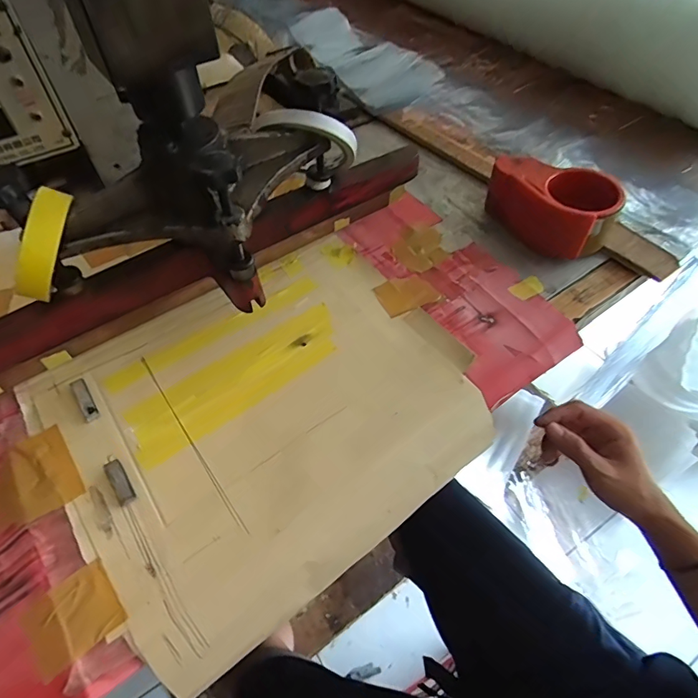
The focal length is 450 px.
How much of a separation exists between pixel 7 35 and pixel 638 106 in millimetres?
841

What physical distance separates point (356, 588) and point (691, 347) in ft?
3.86

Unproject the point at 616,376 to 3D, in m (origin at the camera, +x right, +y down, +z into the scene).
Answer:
(0.770, 0.080, 1.301)

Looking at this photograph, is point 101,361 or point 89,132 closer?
point 101,361

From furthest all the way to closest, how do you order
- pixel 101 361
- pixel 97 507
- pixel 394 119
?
pixel 394 119, pixel 101 361, pixel 97 507

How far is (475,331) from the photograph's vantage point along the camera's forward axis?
0.43 metres

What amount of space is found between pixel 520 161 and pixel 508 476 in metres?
0.98

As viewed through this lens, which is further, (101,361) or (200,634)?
(101,361)

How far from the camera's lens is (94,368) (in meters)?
0.41

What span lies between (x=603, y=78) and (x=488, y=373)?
0.67m

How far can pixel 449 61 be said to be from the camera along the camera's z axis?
2.554 feet

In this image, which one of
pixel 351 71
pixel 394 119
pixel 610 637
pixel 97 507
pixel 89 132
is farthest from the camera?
pixel 351 71

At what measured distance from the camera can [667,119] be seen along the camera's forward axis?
715mm

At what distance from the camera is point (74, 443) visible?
0.36 m

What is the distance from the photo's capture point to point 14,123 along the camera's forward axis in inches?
18.45

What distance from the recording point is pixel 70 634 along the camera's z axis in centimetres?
28.0

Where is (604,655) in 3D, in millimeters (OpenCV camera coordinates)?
(248, 298, 439)

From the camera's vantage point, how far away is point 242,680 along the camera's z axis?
1.783 feet

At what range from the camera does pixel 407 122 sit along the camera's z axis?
65.9 centimetres

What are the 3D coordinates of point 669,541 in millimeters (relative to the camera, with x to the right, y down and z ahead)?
(292, 176, 412)

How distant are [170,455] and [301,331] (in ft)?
0.52

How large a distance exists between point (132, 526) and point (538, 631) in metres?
0.40

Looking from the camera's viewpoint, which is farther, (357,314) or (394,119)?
(394,119)
